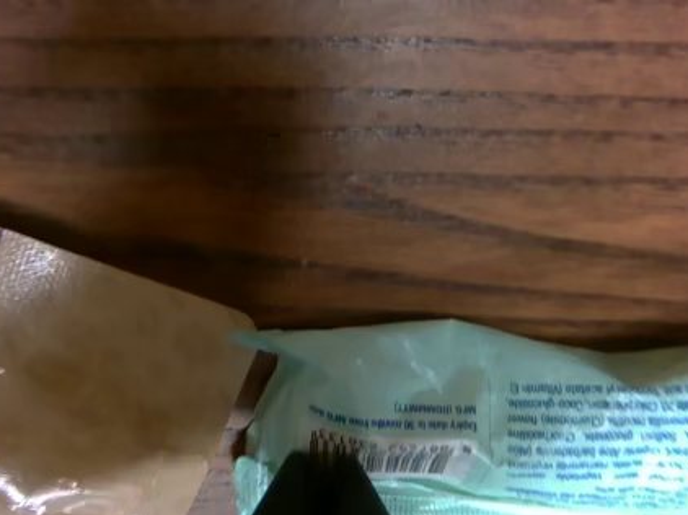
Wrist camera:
In image space from the wrist cam, does the gripper go up or down toward the packet near (675, 432)?
up
Where does the packet near (675, 432) sit, left or right, with respect to the gripper?
right
